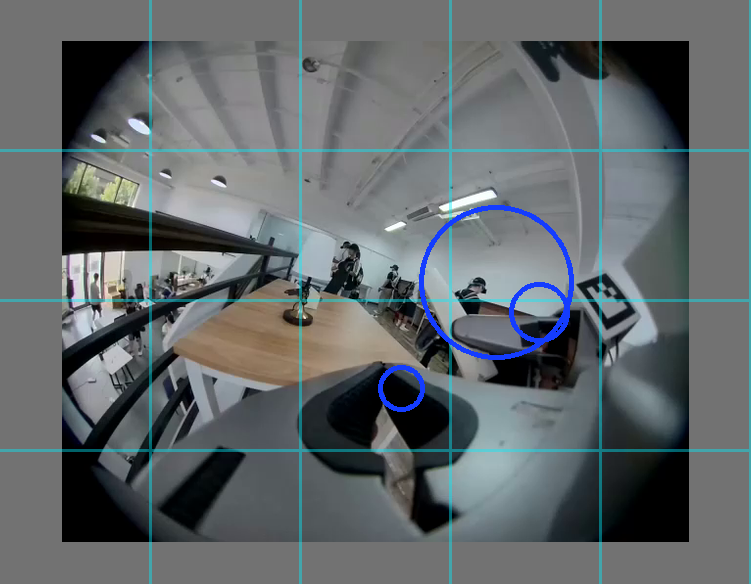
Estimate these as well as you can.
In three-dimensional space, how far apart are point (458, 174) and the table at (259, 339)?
It's about 3.55 meters.
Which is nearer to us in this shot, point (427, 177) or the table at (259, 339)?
It's the table at (259, 339).
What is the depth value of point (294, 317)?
0.56 meters, roughly.
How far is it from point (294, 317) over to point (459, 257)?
It comes to 4.20 meters.
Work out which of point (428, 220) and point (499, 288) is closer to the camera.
Point (499, 288) is nearer.
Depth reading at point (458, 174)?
It's 2.18 meters away.
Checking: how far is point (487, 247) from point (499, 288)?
1.07 meters
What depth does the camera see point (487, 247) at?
The depth is 3.04 meters.
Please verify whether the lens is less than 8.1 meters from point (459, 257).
Yes
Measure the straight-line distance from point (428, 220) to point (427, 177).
Looks like 1.39 meters.
